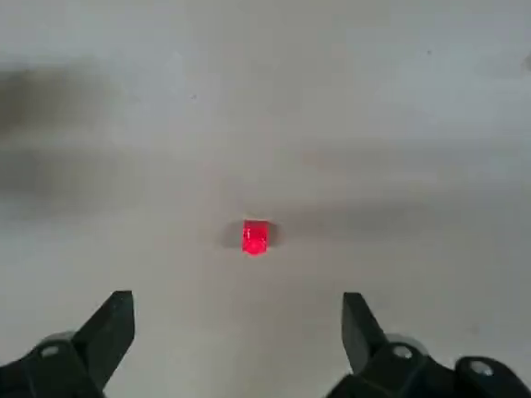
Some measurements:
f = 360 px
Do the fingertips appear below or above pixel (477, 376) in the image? above
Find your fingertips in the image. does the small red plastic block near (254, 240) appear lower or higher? higher
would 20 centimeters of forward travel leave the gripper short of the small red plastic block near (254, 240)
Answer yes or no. yes
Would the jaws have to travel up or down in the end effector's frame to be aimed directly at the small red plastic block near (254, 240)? down
